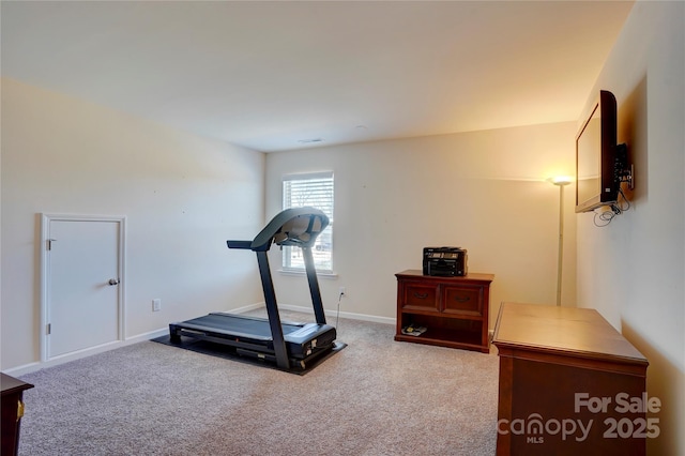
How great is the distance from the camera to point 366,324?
446 centimetres

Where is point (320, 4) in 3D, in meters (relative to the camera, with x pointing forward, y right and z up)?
(1.83, -0.12, 1.18)

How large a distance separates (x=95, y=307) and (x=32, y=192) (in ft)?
3.84

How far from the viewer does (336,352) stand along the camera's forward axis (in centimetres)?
342

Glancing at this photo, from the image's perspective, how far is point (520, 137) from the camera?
388 centimetres

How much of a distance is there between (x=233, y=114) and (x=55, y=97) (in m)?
1.50

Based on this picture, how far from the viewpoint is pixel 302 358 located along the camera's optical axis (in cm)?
302

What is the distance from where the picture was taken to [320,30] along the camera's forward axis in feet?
6.82

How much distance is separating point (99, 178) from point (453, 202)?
150 inches

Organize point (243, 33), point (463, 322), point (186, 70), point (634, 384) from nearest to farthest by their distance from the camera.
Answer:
1. point (634, 384)
2. point (243, 33)
3. point (186, 70)
4. point (463, 322)

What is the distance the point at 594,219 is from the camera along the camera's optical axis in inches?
107

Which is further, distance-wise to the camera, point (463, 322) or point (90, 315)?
point (463, 322)

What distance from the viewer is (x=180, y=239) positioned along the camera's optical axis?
13.7 feet

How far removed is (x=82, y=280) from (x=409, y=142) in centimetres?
383

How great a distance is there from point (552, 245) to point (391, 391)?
2.43 meters

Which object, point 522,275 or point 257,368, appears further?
point 522,275

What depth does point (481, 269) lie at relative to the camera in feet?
13.3

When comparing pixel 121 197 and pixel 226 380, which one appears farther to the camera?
pixel 121 197

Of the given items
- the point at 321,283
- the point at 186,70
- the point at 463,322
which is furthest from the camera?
the point at 321,283

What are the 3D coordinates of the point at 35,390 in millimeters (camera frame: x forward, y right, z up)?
(2557, -2257, -1193)

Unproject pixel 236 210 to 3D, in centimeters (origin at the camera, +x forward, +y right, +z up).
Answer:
(495, -152, 25)

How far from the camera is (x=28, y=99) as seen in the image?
2.88 meters

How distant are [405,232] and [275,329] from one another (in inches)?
84.7
